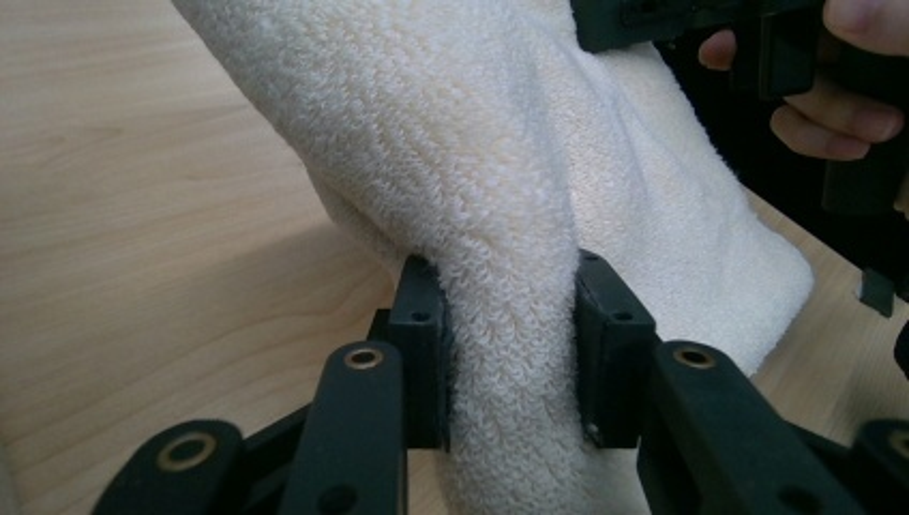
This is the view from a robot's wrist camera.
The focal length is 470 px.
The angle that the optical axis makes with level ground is 48 deg.
